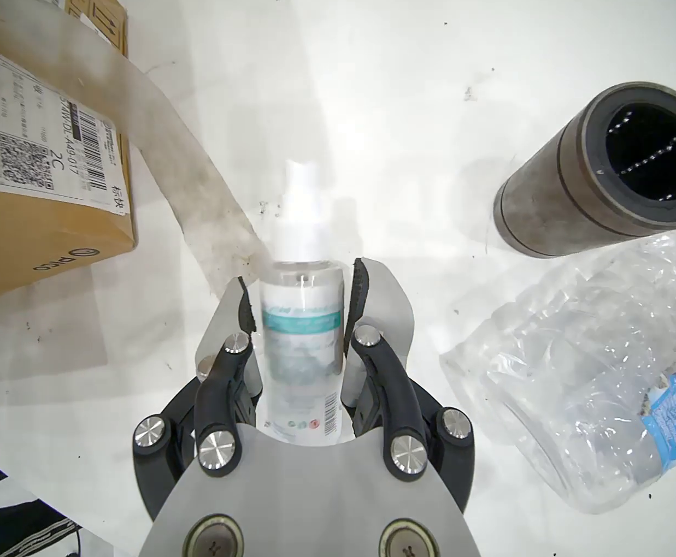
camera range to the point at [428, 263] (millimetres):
153
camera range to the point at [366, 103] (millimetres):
159
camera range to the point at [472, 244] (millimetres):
150
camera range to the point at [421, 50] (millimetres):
158
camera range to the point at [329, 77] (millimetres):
162
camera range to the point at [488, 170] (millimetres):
150
